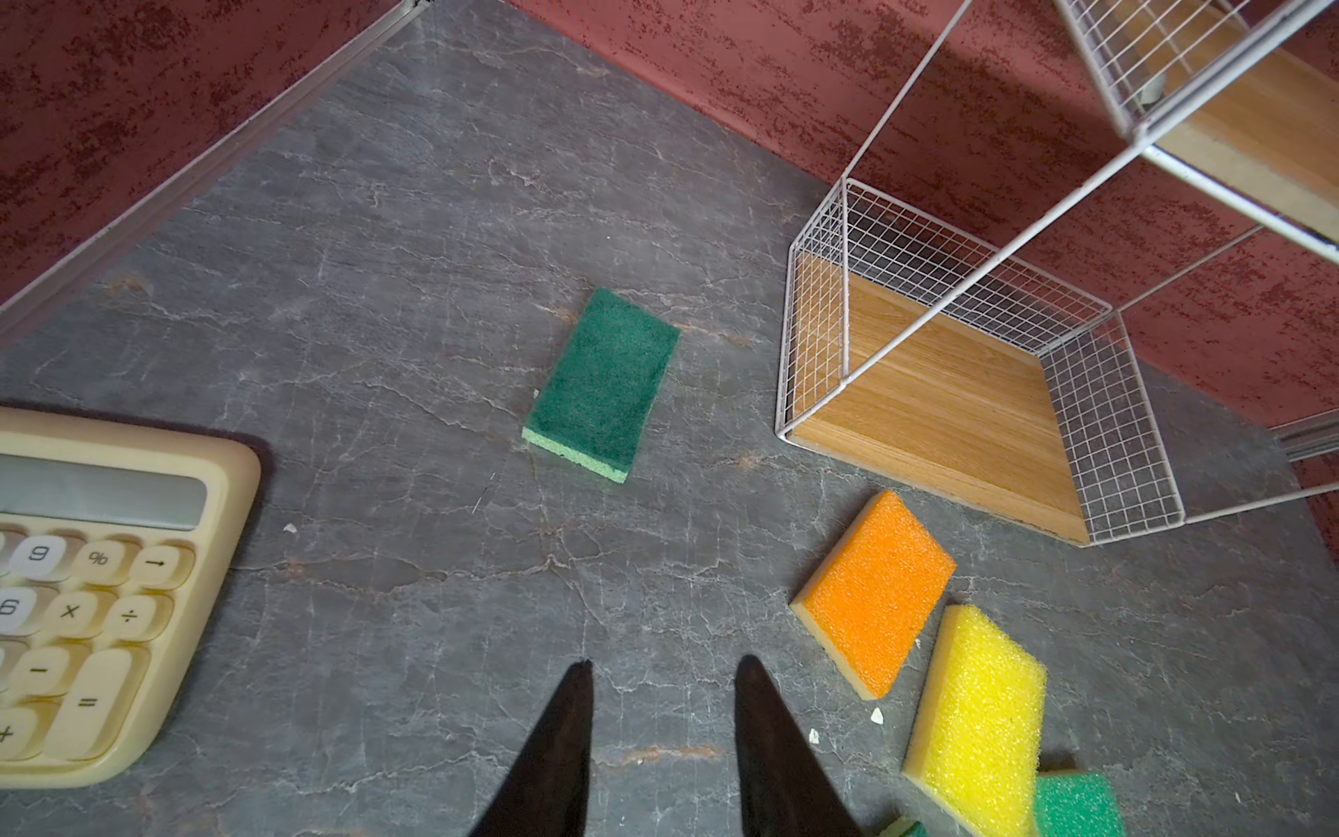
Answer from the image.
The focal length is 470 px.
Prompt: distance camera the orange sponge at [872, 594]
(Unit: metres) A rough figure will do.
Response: Maybe 0.31 metres.

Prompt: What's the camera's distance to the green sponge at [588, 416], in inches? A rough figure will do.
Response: 12 inches.

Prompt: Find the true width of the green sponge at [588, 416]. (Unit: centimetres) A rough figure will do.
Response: Roughly 7 centimetres.

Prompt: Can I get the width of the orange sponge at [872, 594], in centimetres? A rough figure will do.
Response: Around 8 centimetres across.

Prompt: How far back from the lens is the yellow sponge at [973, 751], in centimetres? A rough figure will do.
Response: It's roughly 28 centimetres from the lens.

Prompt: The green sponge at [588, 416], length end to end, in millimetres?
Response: Roughly 116 millimetres at its longest.

